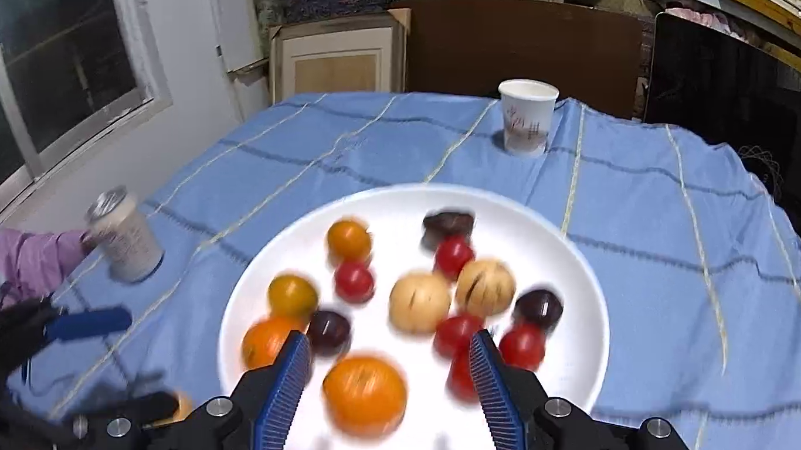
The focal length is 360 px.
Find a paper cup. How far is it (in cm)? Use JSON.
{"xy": [527, 105], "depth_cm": 36.8}
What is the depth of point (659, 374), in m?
0.190
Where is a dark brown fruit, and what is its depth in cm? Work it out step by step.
Pixel: (445, 224)
Endpoints: (424, 230), (472, 230)
Apparent size = 472 − 424 = 48 px
Real size ≈ 3.7 cm
Depth = focal length × real size ÷ apparent size = 360 × 3.7 ÷ 48 = 27.8 cm
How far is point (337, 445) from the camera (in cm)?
18.5
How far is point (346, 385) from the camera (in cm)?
17.5
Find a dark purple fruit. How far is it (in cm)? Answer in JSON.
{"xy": [328, 329], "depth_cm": 22.3}
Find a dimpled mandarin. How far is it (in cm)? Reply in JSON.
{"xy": [364, 390], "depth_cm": 17.2}
